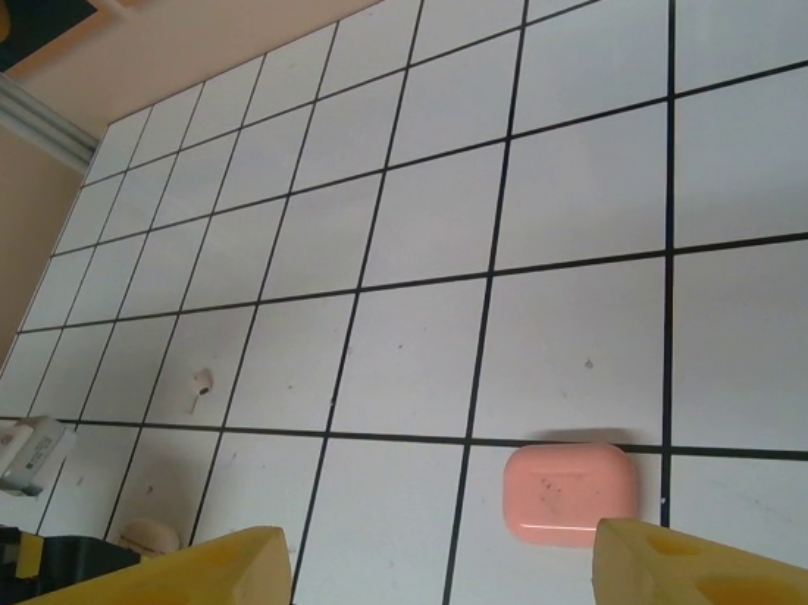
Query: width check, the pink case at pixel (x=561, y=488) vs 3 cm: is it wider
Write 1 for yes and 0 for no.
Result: 1
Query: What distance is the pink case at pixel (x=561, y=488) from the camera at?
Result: 25.4 cm
